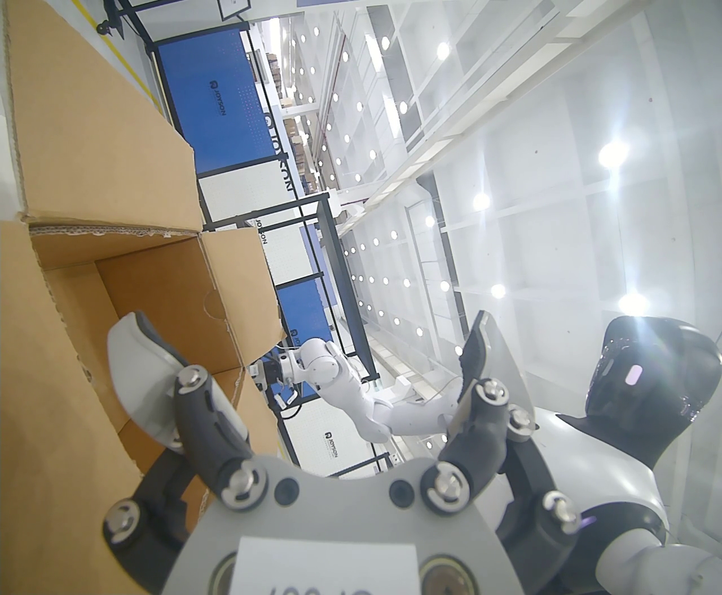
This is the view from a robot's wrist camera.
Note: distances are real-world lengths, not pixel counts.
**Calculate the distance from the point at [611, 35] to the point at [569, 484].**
5.1 metres

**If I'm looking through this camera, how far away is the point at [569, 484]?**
0.3 metres

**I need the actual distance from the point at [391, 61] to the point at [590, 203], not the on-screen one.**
4.7 metres

